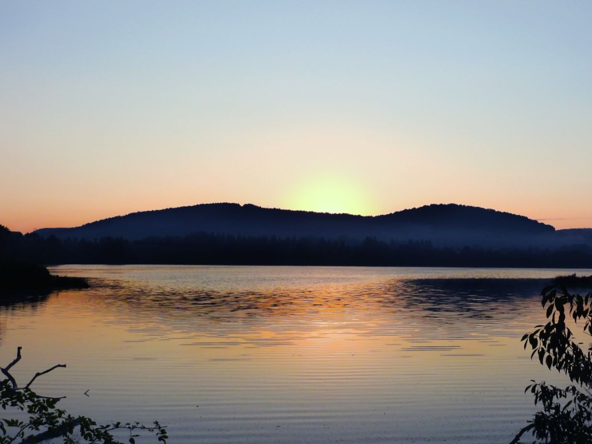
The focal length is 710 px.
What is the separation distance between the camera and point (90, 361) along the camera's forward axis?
2079 cm

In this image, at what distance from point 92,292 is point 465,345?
40.4 meters

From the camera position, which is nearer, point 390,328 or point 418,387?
point 418,387

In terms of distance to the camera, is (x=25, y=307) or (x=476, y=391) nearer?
(x=476, y=391)

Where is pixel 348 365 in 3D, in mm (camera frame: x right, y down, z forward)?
(1520, 4119, 20257)

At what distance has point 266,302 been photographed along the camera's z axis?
4832 cm

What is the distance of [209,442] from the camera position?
1166 centimetres

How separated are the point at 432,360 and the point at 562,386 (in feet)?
17.4

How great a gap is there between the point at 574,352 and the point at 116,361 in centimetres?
1588

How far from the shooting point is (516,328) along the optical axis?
3022cm

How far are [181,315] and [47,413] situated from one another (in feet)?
95.3

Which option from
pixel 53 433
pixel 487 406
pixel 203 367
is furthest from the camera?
pixel 203 367

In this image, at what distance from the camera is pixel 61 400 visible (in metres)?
14.7

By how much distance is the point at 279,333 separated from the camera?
28978 mm

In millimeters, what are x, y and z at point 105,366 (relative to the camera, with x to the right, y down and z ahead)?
(-5219, 3966, 19802)

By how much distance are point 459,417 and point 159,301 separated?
35818 millimetres

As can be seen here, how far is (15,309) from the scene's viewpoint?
133 feet

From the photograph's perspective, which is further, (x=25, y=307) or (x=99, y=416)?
(x=25, y=307)

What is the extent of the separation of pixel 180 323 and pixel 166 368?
13.0 metres

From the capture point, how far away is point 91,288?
64.8 metres

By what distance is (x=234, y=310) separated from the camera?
40.5 metres

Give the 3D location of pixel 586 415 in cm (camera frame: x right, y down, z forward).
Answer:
(329, 219, 779)

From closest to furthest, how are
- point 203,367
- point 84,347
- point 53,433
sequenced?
point 53,433, point 203,367, point 84,347
